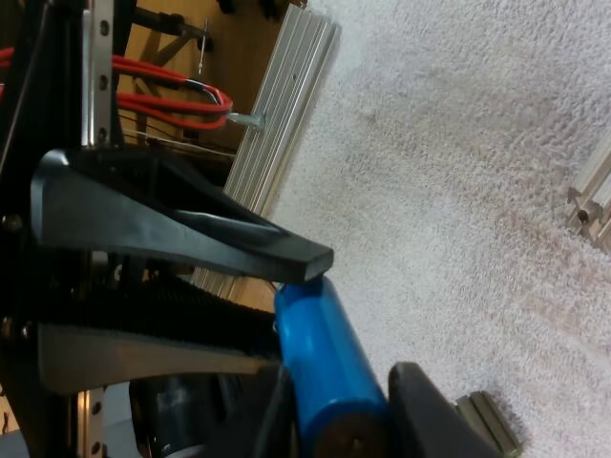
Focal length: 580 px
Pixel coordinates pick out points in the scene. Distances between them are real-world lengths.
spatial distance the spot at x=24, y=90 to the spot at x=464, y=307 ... 12.6 in
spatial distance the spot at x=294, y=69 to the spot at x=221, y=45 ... 72.0 in
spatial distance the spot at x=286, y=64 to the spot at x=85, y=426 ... 18.6 in
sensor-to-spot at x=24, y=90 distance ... 6.6 in
